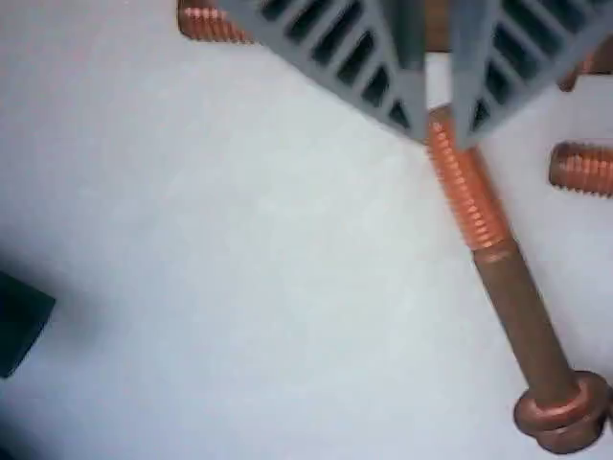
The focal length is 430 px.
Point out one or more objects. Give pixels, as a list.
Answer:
- bolt [508, 287]

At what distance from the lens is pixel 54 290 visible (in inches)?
7.44

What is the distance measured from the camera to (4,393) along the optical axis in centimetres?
17.3

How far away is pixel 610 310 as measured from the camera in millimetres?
168
